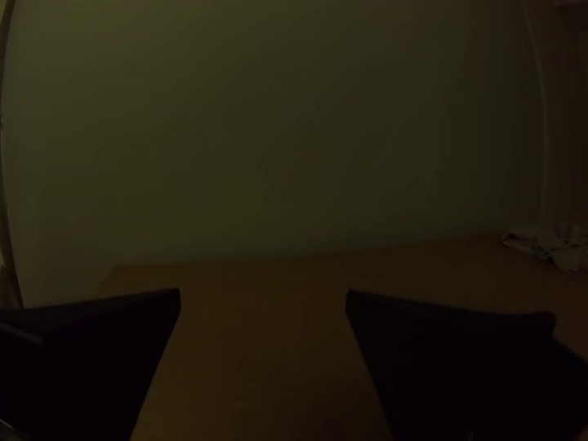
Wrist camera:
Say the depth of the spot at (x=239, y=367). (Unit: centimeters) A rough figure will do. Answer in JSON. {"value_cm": 26}
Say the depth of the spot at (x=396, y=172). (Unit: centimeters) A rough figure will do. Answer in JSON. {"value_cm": 62}
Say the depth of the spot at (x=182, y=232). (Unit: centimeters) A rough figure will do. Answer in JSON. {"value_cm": 55}
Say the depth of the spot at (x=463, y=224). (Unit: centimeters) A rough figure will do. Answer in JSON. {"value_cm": 72}
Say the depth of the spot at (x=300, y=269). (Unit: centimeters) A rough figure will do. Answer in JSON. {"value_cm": 50}
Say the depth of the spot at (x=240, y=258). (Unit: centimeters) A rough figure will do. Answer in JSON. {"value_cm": 59}
